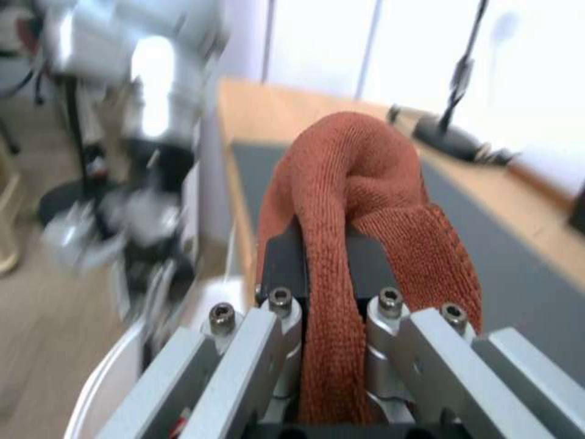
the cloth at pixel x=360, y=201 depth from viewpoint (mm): 131
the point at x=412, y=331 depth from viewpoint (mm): 75
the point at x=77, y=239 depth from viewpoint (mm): 208
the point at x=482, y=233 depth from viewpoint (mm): 442
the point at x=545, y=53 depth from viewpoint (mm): 684
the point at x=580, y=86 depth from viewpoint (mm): 621
